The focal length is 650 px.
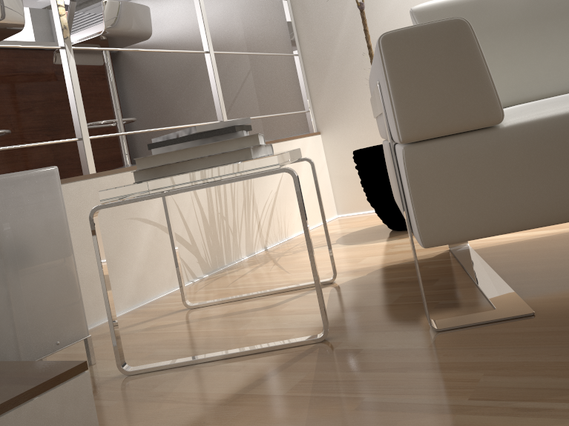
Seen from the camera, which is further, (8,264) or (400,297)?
(400,297)

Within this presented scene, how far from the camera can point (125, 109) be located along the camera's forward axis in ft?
13.2

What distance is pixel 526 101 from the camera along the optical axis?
66.0 inches

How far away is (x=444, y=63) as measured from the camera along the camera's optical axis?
43.5 inches

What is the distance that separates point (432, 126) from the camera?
1.12 meters

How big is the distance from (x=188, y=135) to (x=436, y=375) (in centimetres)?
75

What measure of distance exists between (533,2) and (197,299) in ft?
4.33

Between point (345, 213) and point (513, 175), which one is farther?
point (345, 213)

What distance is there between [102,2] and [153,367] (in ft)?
7.15

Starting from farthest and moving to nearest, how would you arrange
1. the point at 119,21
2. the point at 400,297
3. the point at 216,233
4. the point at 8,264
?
1. the point at 119,21
2. the point at 216,233
3. the point at 400,297
4. the point at 8,264

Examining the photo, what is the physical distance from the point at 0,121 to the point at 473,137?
276cm

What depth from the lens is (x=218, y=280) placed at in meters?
2.34

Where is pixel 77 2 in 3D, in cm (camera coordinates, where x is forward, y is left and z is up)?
(366, 121, 122)

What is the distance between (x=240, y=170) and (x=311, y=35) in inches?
81.6

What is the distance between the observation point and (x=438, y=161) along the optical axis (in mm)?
1131

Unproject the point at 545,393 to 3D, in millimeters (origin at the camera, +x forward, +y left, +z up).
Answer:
(959, -367, -250)

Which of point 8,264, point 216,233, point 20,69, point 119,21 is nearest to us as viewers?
point 8,264

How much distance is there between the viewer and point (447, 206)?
1.14m

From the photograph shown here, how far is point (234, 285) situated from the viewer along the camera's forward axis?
219cm

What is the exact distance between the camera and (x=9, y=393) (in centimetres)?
97

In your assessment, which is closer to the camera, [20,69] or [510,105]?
[510,105]

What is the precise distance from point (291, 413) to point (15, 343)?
0.69m

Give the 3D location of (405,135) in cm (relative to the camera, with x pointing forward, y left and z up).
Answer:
(113, -21, 13)
